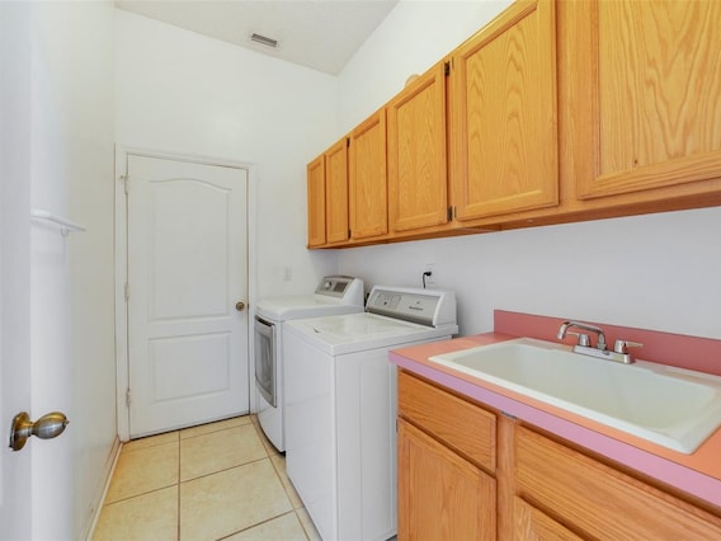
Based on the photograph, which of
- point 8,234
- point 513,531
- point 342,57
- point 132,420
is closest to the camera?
point 8,234

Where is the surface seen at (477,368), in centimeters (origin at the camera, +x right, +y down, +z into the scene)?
(45, 38, 121)

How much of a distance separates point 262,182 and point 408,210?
1.67m

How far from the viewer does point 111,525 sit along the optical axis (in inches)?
62.2

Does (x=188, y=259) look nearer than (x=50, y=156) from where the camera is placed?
No

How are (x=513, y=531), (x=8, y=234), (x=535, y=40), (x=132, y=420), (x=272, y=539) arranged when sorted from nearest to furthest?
(x=8, y=234), (x=513, y=531), (x=535, y=40), (x=272, y=539), (x=132, y=420)

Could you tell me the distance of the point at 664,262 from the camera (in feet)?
3.37

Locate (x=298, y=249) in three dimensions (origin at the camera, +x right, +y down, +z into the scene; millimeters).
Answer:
(-569, -194, 2935)

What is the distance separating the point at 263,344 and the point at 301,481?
965mm

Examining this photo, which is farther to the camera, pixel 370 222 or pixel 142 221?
pixel 142 221

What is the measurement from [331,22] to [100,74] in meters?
1.60

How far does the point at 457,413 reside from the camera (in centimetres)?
97

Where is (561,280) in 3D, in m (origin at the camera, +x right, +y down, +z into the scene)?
(0.84, 0.04, 1.31)

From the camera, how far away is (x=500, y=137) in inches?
45.1

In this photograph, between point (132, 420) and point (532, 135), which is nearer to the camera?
point (532, 135)

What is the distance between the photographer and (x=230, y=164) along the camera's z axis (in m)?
2.64

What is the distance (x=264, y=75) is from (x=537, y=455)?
10.6 ft

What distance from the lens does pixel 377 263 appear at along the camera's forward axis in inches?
97.9

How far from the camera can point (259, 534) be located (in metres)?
1.52

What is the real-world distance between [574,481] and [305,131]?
305 centimetres

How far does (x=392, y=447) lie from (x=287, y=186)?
2.28m

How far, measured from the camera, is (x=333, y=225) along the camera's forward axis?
241cm

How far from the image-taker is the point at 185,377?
98.2 inches
